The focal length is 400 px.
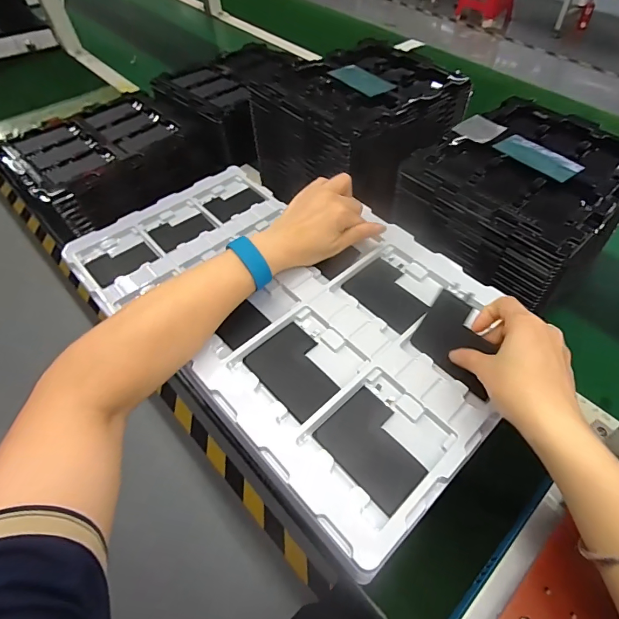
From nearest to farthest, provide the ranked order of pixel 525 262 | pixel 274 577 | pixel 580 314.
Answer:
pixel 525 262 → pixel 580 314 → pixel 274 577

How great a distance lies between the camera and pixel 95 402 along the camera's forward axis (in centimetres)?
31.0

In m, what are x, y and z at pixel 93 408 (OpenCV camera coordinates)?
(-0.152, 0.071, 0.309)

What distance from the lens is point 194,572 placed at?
33.68 inches

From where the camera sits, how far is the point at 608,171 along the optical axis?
432 mm

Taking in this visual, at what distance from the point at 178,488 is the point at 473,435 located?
84.8cm

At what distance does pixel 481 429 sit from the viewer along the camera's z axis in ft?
1.058

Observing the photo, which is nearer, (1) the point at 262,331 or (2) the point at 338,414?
(2) the point at 338,414

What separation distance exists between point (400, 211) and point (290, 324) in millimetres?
211

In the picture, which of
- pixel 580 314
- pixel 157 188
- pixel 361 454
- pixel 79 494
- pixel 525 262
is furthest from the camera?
pixel 157 188

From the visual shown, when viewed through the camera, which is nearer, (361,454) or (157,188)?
(361,454)

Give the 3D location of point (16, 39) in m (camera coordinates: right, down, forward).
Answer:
(-0.715, -0.673, 1.084)

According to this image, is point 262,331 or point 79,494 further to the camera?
point 262,331

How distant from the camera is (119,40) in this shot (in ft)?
5.715

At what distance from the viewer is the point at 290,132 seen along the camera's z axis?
59.0 centimetres

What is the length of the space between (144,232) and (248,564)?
2.458 feet

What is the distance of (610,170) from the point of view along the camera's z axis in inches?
16.98

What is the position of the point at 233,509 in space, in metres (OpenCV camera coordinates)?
(-0.185, 0.516, 1.066)

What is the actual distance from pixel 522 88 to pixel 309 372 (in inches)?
40.13

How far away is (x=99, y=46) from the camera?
175.0 centimetres

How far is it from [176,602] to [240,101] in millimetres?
932

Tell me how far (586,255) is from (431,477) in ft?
1.488

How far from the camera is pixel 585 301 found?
0.564 meters
